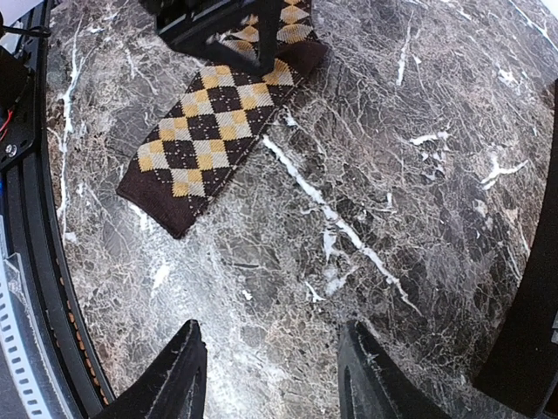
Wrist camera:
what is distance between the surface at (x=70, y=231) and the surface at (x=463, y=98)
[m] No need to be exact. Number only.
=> 0.37
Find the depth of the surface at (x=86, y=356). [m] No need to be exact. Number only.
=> 0.20
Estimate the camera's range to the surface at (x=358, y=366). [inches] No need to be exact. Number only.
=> 3
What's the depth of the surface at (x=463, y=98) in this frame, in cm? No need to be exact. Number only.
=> 22
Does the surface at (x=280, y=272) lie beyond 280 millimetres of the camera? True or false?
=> false
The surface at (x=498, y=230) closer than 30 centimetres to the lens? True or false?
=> true
